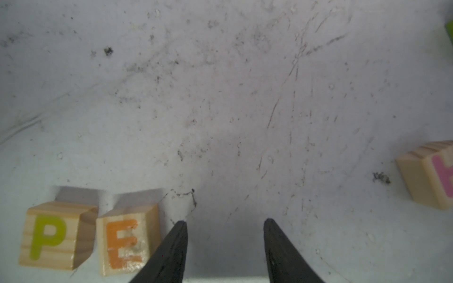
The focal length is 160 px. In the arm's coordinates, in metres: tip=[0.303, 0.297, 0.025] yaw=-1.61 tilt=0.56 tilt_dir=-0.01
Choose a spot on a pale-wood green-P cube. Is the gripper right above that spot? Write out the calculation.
Pale-wood green-P cube: at (49, 235)
Going straight down, the gripper lands at: (224, 223)
Error right in the image ≈ -0.098 m
Error up in the image ≈ -0.001 m
Image right, in the arm's axes = (cos(yaw), sin(yaw)) = (cos(-1.61), sin(-1.61)) = (-0.039, -0.999)
Image up, in the arm's axes = (-sin(yaw), cos(yaw)) = (0.999, -0.039)
Move = error right × image right + error up × image up = -0.098 × (-0.039, -0.999) + (-0.001) × (0.999, -0.039) = (0.003, 0.098) m
New position = tip + move = (0.303, 0.297) + (0.003, 0.098) = (0.306, 0.395) m
Length of the move = √(0.003² + 0.098²) = 0.098 m
Lined up (within 0.02 m)? 0.098 ≥ 0.02, so no
